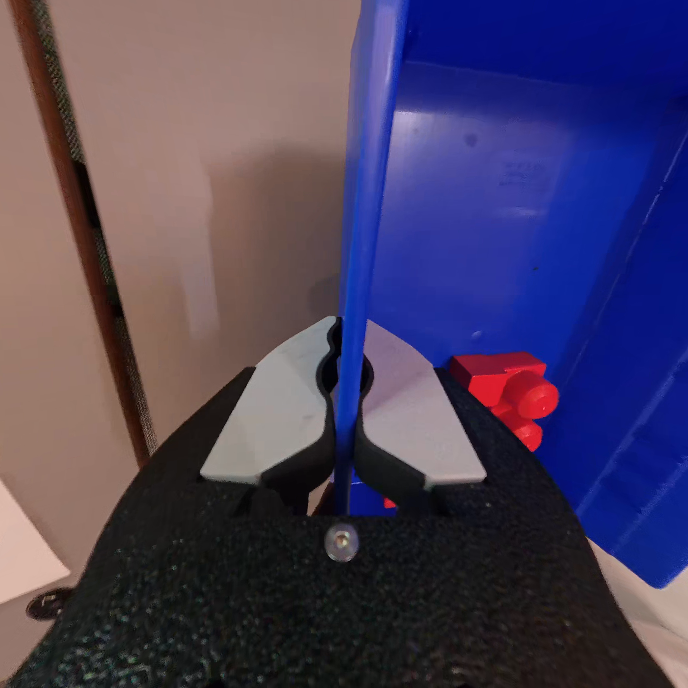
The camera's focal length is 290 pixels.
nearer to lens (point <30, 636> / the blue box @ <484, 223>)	The blue box @ <484, 223>.
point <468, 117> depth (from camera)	0.13 m.
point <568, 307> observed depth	0.18 m.
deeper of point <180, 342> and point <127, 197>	Point <180, 342>.
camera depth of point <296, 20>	0.17 m.
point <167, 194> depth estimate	0.18 m.
